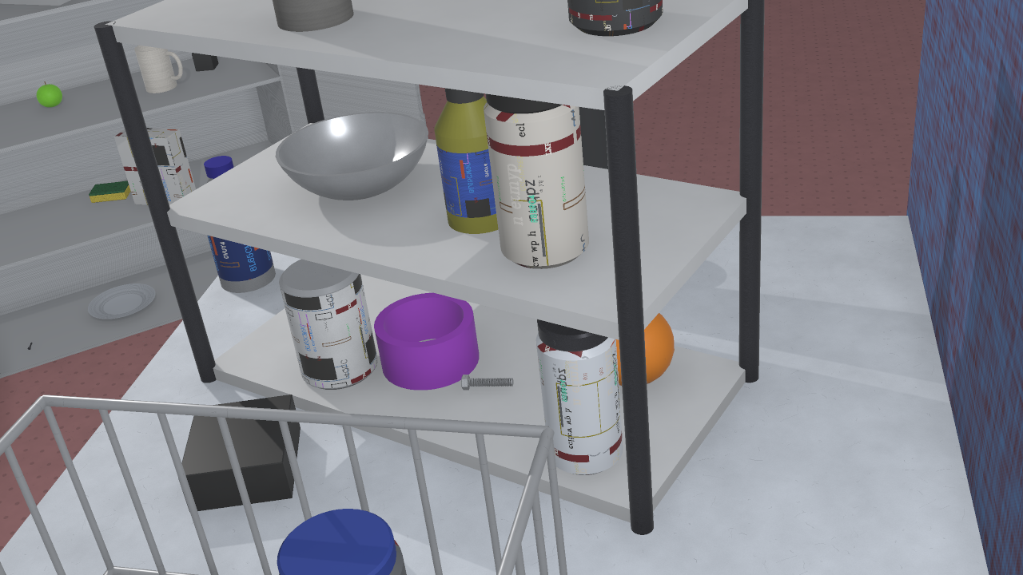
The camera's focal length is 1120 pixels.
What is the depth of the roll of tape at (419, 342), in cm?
102.9
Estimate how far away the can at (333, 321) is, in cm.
100.8
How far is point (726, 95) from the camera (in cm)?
394.3
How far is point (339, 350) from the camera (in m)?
1.023
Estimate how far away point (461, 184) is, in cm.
89.3
